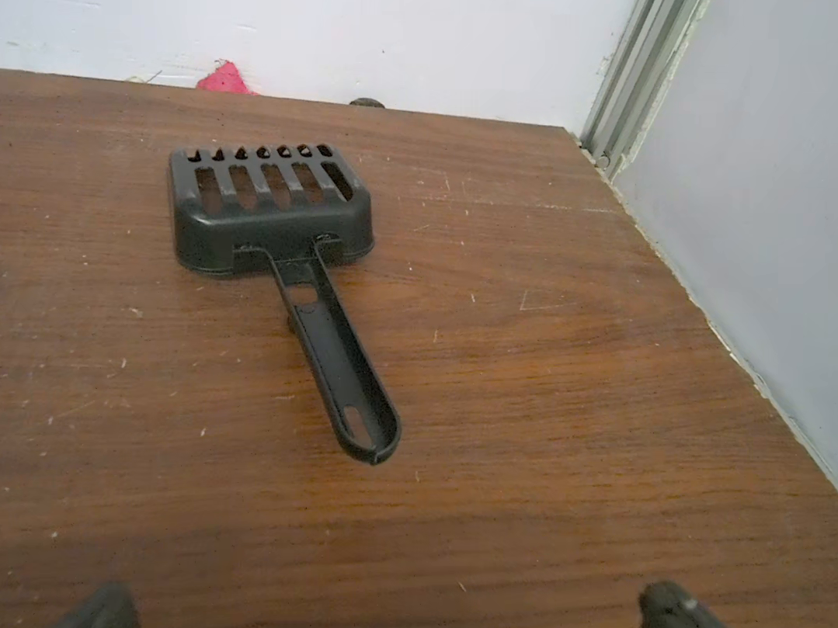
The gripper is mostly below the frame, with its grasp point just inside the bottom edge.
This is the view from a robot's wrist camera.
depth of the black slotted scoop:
9.8 in
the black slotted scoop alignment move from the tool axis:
left by 2.2 in, up by 0.9 in
